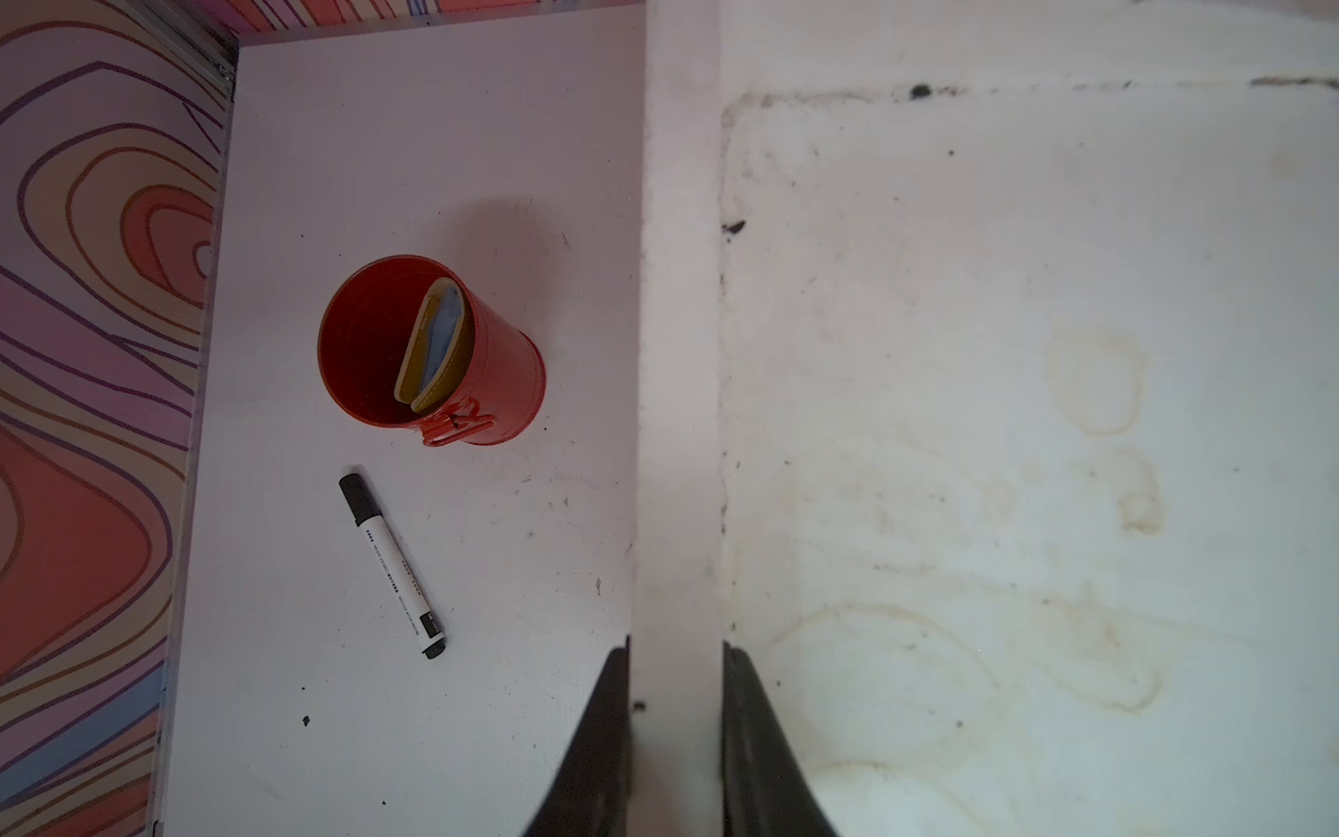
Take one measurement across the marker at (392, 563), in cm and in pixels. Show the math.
True size ~ 14.7 cm
Edge pixels: (346, 475), (439, 653)
Size in the image = sqrt((439 - 346)**2 + (653 - 475)**2) = 201 px
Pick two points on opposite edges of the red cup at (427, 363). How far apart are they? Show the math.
True size ~ 8.9 cm
Edge pixels: (374, 425), (481, 301)
Size in the image = sqrt((481 - 374)**2 + (425 - 301)**2) = 164 px
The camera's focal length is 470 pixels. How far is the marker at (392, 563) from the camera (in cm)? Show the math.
Distance from the camera = focal length * true size / size in the image = 470 * 14.7 / 201 = 34.4 cm
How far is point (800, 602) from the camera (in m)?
0.12
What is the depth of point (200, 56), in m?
0.44
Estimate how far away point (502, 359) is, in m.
0.29
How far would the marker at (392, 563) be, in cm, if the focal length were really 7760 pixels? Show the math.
Distance from the camera = focal length * true size / size in the image = 7760 * 14.7 / 201 = 567.5 cm
